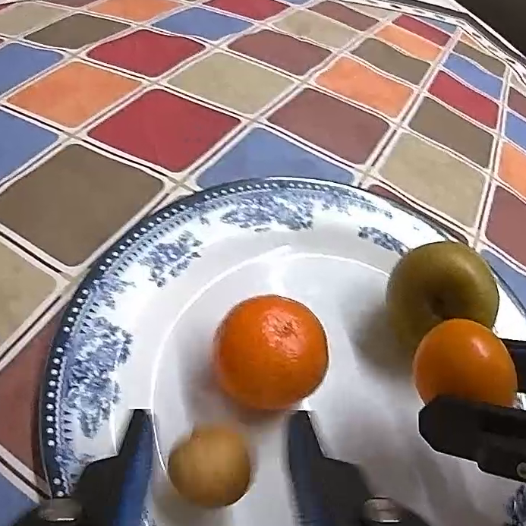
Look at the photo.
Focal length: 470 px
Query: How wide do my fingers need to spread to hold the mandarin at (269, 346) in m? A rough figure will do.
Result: 0.04m
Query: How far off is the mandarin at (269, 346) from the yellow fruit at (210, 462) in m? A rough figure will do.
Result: 0.05m
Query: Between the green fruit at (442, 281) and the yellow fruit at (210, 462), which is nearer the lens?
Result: the yellow fruit
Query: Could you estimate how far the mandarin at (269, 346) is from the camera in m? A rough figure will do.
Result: 0.15m
